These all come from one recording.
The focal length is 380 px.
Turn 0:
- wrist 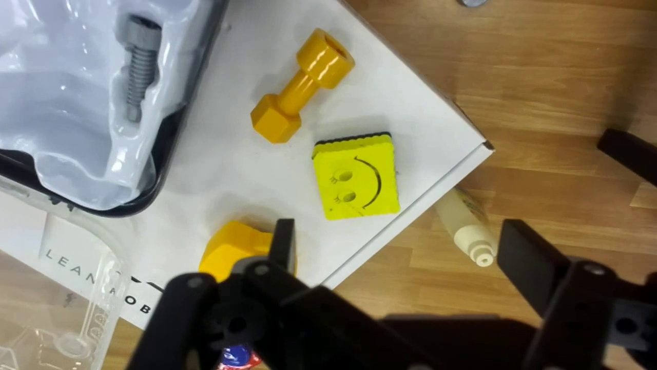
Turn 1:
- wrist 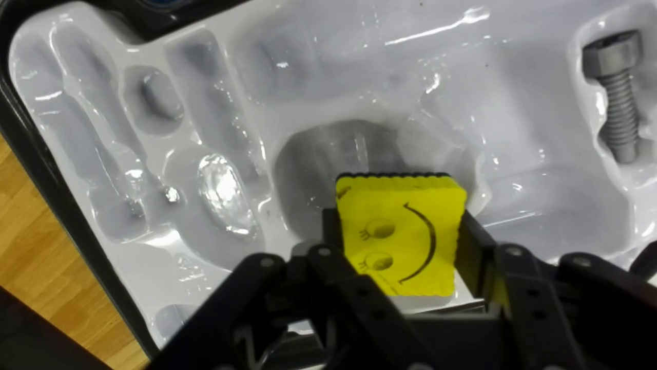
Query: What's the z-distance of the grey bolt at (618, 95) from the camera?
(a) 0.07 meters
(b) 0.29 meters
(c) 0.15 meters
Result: c
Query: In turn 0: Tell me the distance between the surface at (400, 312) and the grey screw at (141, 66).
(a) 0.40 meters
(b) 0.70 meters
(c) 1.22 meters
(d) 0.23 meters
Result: a
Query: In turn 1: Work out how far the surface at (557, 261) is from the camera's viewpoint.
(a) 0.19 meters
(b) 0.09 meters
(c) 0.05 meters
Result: a
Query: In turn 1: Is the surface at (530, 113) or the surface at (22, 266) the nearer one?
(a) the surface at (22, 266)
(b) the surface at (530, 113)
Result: b
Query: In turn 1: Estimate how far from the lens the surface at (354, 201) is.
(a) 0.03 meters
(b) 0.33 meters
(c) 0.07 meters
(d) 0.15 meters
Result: d
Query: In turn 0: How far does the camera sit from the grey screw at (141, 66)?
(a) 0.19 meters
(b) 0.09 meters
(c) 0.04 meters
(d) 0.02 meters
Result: a
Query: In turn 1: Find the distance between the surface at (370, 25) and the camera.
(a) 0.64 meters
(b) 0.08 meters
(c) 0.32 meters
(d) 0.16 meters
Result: d
